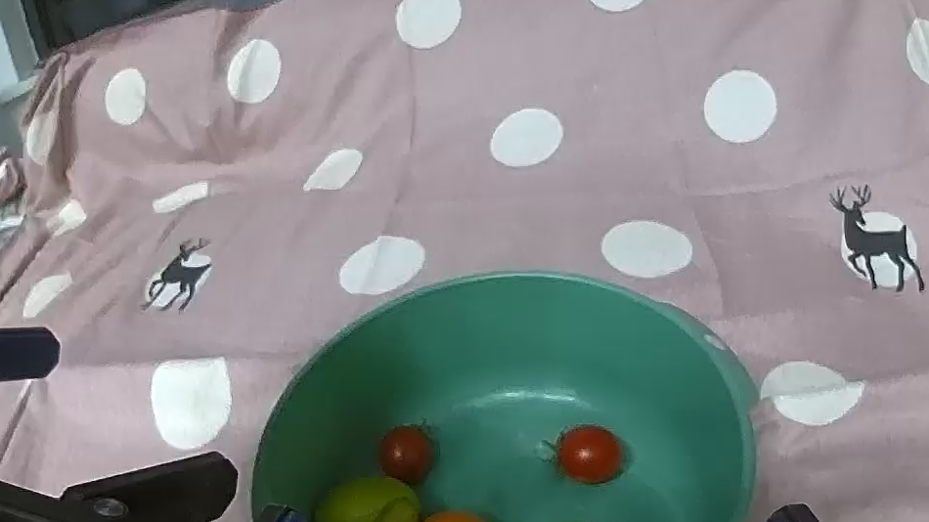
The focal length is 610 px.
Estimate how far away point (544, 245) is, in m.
0.46
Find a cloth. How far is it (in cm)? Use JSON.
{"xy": [758, 108], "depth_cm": 49.3}
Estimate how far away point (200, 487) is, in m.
0.13
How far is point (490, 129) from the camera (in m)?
0.56
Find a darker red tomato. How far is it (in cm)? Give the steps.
Location: (590, 456)
Endpoints: (555, 454), (622, 454)
Apparent span = 622 - 555 = 67 px
Physical span: about 3.3 cm
Depth = focal length * physical span / apparent span = 610 * 3.3 / 67 = 30.0 cm
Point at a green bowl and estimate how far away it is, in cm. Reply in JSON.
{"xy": [497, 364], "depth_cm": 33.1}
